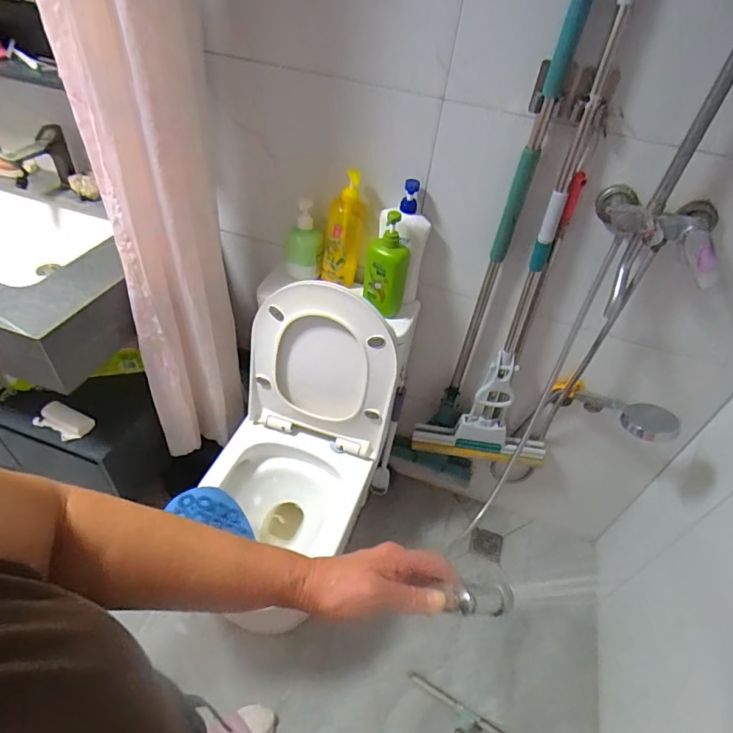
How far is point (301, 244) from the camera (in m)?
1.051
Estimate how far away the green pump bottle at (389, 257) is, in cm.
100.5
